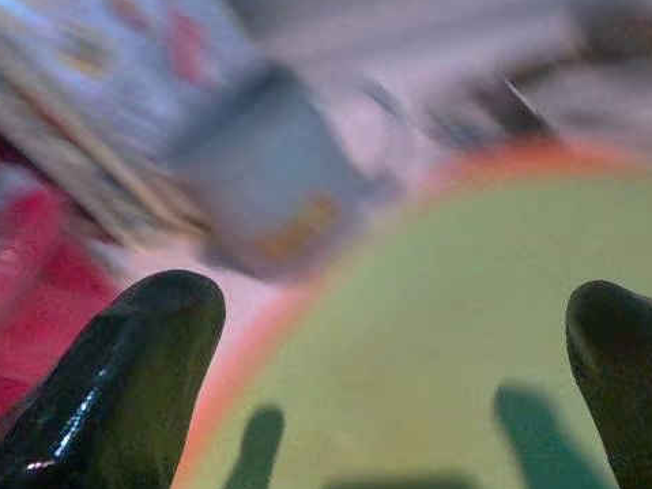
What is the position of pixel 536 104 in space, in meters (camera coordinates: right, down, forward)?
(0.104, -0.069, 0.267)

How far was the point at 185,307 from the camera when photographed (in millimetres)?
88

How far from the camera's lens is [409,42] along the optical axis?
363 mm

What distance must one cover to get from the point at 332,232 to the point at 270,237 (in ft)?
0.10

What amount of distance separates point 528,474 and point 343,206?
5.93 inches

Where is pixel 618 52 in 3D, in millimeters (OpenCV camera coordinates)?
(143, -94, 262)

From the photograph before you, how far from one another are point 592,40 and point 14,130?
32.8 cm

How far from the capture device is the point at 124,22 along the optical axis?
32.1 cm

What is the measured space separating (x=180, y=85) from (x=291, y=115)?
5.69 inches

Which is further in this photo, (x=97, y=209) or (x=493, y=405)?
(x=97, y=209)

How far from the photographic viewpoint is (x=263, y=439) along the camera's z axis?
0.640 ft

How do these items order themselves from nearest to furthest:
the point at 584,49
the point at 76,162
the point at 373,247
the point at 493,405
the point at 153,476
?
the point at 153,476 < the point at 493,405 < the point at 373,247 < the point at 584,49 < the point at 76,162

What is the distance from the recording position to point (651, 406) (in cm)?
7.3

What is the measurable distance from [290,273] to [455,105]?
0.13 metres

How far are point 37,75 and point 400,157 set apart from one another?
196 mm

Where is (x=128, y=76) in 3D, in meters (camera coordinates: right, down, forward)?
(-0.114, -0.097, 0.323)

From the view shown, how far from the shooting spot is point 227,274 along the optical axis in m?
0.32

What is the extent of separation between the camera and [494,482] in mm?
143

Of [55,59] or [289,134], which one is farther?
[55,59]

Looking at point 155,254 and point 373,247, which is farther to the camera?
point 155,254

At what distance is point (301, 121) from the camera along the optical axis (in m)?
0.24

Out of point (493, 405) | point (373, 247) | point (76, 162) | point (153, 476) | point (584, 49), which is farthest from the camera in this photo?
point (76, 162)

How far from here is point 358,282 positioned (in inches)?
8.79
